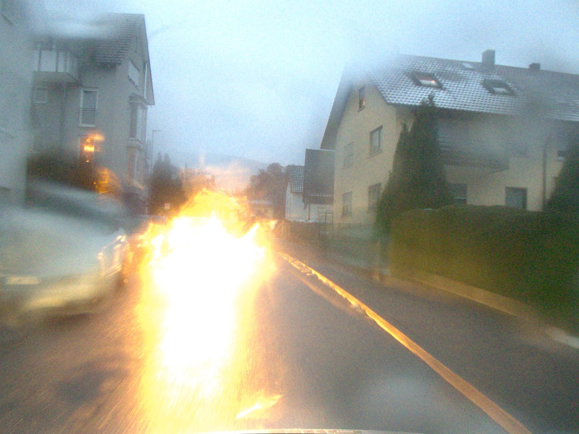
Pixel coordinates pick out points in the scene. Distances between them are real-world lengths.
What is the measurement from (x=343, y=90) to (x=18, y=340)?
29.8 meters

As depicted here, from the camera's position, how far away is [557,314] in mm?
7981

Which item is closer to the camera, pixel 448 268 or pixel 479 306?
pixel 479 306

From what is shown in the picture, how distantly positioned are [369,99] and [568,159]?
45.5 ft

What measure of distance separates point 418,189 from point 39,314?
50.7 ft

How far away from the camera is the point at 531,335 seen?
25.4 feet

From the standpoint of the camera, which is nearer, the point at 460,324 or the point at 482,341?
the point at 482,341

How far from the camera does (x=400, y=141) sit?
23247mm

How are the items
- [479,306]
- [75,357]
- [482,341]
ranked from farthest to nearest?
[479,306], [482,341], [75,357]

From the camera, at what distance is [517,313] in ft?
30.9

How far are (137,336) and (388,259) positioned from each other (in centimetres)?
1099

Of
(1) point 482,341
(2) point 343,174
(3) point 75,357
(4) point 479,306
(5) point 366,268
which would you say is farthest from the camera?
(2) point 343,174

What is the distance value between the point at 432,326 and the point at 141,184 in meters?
33.9

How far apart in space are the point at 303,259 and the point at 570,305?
13789 mm

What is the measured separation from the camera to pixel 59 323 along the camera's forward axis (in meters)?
9.01

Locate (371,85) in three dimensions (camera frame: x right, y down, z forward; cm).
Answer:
(447, -682, 3179)

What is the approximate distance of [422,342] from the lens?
709 centimetres

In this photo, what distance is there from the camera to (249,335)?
776cm

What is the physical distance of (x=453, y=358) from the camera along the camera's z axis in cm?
630

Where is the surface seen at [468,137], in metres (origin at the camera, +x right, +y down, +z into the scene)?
(8.80, -3.71, 28.78)

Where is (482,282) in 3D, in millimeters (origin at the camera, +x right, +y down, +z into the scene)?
(3626, 1176, 10987)

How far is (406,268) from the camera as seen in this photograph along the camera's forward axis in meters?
15.7

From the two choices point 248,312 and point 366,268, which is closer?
point 248,312
